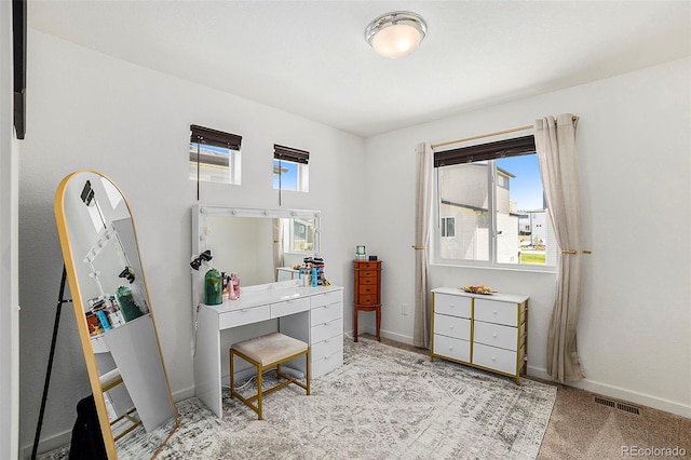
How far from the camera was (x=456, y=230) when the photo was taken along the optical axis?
147 inches

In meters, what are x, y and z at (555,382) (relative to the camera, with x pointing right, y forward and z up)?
(1.89, 2.92, -1.38)

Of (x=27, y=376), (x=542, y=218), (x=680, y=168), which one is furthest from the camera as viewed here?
(x=542, y=218)

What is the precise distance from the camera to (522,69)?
2.56m

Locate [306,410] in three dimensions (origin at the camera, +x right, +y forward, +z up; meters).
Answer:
(-0.30, 2.49, -1.39)

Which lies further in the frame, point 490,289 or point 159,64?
point 490,289

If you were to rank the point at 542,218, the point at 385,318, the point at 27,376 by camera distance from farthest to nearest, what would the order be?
the point at 385,318
the point at 542,218
the point at 27,376

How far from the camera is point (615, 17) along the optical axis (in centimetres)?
193

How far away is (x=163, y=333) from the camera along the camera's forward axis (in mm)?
2564

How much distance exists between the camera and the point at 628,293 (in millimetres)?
2609

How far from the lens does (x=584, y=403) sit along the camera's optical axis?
8.47 ft

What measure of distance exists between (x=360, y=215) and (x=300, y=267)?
1263mm

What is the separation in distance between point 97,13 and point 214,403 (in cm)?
266

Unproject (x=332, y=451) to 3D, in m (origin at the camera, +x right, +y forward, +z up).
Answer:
(-0.08, 2.04, -1.40)

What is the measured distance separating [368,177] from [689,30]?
3051 millimetres

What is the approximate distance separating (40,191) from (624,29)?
3833 millimetres

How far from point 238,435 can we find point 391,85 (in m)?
2.97

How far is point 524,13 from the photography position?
1.91 m

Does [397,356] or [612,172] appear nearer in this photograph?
[612,172]

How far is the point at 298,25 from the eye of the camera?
2010 mm

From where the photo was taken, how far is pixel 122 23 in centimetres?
198

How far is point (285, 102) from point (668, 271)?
3.51 meters

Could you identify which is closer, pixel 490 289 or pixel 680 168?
pixel 680 168
